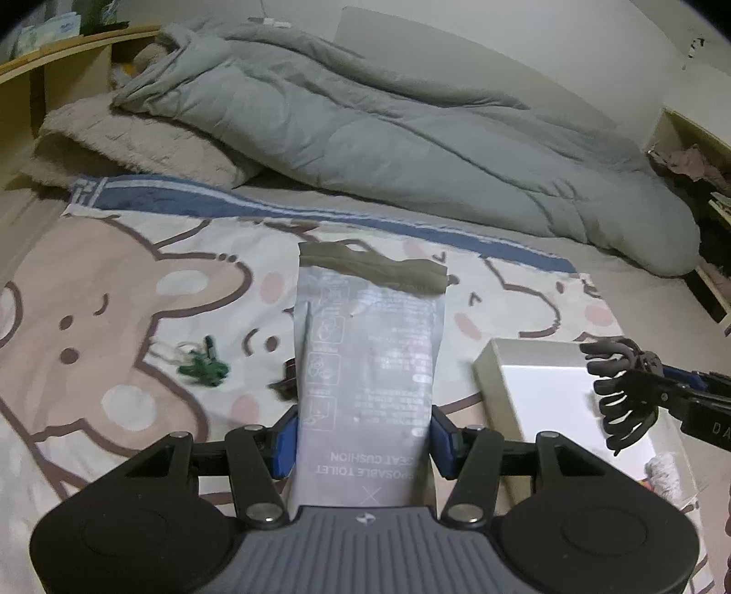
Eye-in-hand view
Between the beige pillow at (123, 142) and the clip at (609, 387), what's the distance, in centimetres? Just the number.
68.9
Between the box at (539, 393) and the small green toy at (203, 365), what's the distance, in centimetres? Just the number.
39.2
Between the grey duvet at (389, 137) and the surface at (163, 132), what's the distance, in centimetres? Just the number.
43.1
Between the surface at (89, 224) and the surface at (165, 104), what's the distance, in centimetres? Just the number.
22.7
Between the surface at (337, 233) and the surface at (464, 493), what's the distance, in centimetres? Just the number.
44.2
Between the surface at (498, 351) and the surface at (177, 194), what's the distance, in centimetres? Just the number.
51.3
